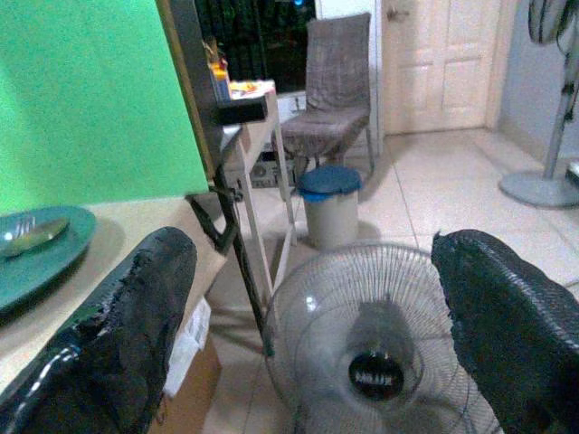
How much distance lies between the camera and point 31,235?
411 millimetres

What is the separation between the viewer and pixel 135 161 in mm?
505

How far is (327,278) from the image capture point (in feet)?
2.36

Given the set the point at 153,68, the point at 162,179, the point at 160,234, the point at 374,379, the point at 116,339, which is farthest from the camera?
the point at 374,379

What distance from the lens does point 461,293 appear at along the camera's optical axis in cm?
8.6

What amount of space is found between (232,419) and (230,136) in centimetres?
68.5

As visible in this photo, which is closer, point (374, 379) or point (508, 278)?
point (508, 278)

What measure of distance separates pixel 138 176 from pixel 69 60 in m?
0.16

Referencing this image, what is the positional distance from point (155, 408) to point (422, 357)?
722mm

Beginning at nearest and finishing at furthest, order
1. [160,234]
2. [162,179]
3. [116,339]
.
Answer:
[116,339] < [160,234] < [162,179]

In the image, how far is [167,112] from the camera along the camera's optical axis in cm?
46.9

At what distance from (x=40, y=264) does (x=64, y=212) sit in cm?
8.0

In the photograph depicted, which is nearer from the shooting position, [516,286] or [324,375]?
[516,286]

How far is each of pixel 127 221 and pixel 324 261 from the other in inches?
14.37

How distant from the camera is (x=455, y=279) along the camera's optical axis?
8.8 cm

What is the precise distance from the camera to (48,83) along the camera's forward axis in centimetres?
46.8

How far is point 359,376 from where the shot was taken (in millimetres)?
675

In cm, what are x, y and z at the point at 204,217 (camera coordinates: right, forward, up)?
(-13.4, 58.7, -0.8)

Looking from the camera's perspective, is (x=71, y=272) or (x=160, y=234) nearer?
(x=160, y=234)

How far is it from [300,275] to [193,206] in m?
0.27

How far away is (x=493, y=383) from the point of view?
0.247 ft

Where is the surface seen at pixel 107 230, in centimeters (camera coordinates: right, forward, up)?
(-22.8, 46.3, -2.2)

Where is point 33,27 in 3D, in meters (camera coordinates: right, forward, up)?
(-0.299, 0.437, 0.217)
